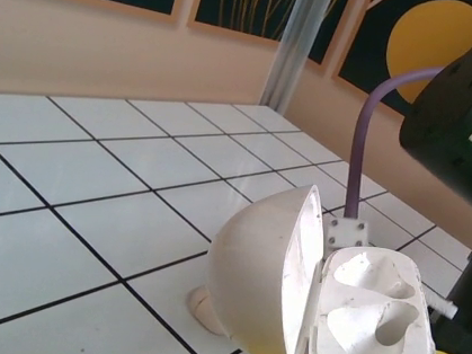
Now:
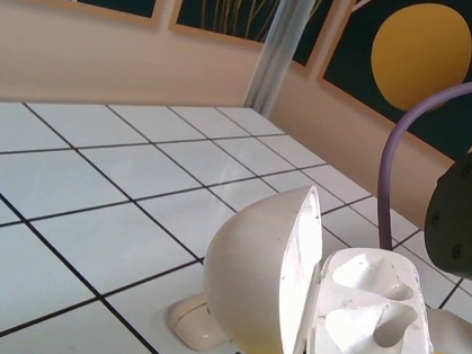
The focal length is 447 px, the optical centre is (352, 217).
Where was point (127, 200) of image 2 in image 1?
[147, 189]
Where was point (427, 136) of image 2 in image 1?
hidden
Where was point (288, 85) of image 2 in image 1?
[304, 83]
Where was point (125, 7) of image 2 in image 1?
[145, 4]
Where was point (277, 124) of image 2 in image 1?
[293, 121]
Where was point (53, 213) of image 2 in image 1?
[76, 200]
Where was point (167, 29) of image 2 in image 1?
[185, 26]
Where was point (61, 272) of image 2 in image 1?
[84, 255]
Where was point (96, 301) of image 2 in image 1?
[118, 284]
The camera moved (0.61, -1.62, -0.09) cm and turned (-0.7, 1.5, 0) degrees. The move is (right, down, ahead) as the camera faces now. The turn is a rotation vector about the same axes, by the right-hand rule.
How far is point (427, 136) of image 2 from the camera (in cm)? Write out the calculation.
In image 1: hidden, so can't triangulate
Depth ≈ 77.3 cm
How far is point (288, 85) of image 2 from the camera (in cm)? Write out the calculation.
In image 1: (304, 83)
Lens distortion: small
Without the rotation = (304, 83) rotated by (0.7, -1.5, 0) degrees = (292, 77)
Parallax in y = 77 - 85 = -8 px, too small to triangulate
Depth ≈ 87.7 cm
